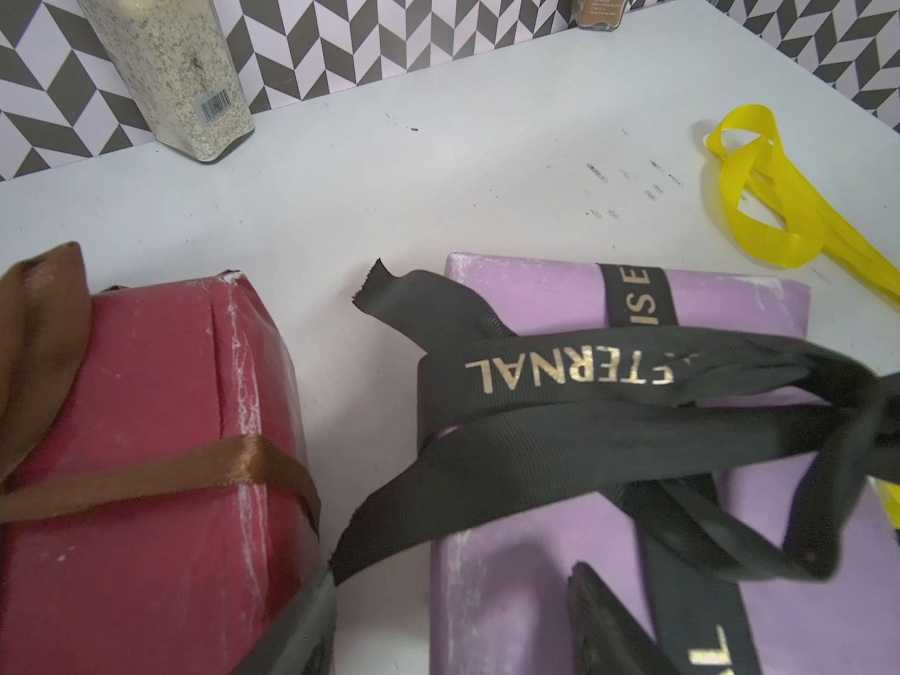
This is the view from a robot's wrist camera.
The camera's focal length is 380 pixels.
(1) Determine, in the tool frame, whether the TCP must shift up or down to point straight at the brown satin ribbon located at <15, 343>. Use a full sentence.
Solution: To aim directly at the brown satin ribbon located at <15, 343>, the end effector must shift, in its own frame, up.
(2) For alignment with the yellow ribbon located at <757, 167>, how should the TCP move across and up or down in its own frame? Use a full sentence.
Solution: To line the gripper up with the yellow ribbon located at <757, 167> in its own frame, it should move 26.2 cm to the right and 7.8 cm up.
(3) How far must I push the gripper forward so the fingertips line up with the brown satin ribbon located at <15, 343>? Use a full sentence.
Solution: The axial distance from the jaws to the brown satin ribbon located at <15, 343> is 2.8 cm.
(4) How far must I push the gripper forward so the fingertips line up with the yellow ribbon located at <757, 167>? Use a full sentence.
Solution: The axial distance from the jaws to the yellow ribbon located at <757, 167> is 26.7 cm.
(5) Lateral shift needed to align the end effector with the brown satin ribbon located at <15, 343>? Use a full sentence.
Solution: The left/right displacement of the brown satin ribbon located at <15, 343> relative to the tool tip is 10.8 cm to the left.
